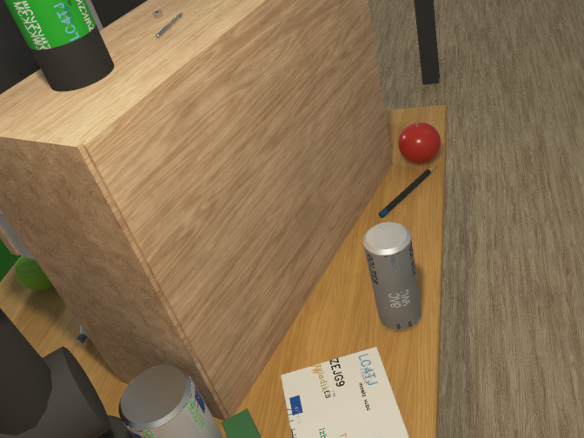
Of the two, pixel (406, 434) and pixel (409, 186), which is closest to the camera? pixel (406, 434)
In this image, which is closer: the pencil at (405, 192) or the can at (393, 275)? can
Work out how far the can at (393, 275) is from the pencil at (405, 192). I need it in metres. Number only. 0.277
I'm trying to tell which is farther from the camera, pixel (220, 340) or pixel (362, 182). pixel (362, 182)
